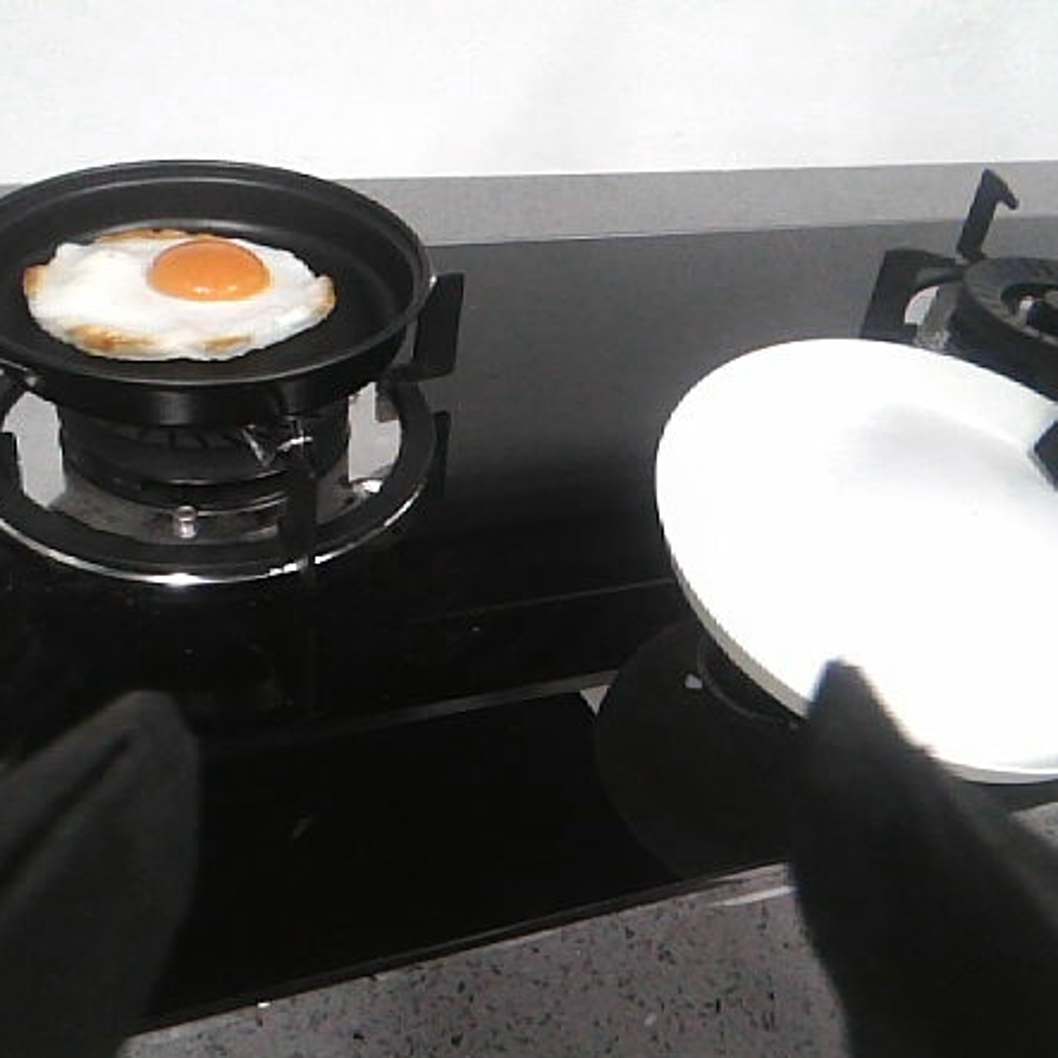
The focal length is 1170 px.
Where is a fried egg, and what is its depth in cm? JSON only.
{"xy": [182, 287], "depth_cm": 42.2}
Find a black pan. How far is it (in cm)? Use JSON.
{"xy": [371, 266], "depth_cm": 45.2}
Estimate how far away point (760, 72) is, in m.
0.759
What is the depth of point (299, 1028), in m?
0.294
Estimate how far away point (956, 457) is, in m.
0.421
